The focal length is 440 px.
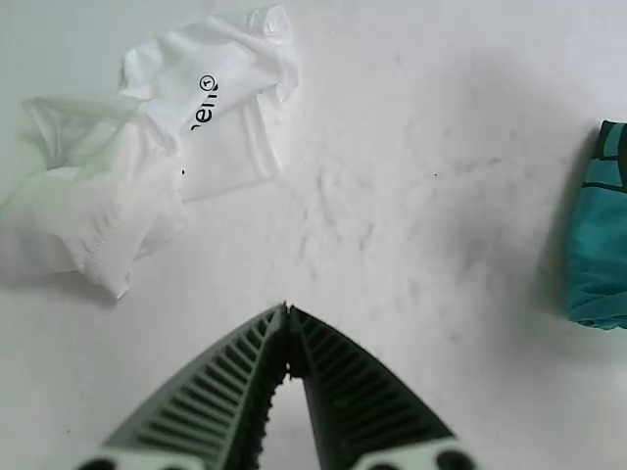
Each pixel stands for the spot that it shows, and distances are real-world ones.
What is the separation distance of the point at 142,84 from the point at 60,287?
0.170 metres

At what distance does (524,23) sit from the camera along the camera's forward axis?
334 mm

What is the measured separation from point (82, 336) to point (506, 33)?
380mm

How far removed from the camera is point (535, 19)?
33.4cm

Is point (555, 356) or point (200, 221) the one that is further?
point (200, 221)

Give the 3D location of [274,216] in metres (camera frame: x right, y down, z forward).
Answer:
(-0.028, -0.013, 0.318)

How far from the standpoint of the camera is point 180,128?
13.28 inches

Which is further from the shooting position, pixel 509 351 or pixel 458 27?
pixel 458 27

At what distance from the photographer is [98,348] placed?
1.014 ft

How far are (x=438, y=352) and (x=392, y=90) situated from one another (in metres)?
0.191

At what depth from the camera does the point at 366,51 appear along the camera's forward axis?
343 millimetres

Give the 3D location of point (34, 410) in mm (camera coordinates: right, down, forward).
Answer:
(-192, 121, 304)

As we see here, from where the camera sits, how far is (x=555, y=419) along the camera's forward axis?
268mm

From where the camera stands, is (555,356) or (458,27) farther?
(458,27)

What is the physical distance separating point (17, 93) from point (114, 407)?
0.886ft

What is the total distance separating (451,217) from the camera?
30.4cm

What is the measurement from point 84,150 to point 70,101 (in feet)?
0.134

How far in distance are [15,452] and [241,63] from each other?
0.322 metres

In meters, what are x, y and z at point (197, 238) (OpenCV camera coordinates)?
(-0.085, 0.003, 0.320)

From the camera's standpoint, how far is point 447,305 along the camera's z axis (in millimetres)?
290

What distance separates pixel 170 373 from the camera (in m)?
0.299
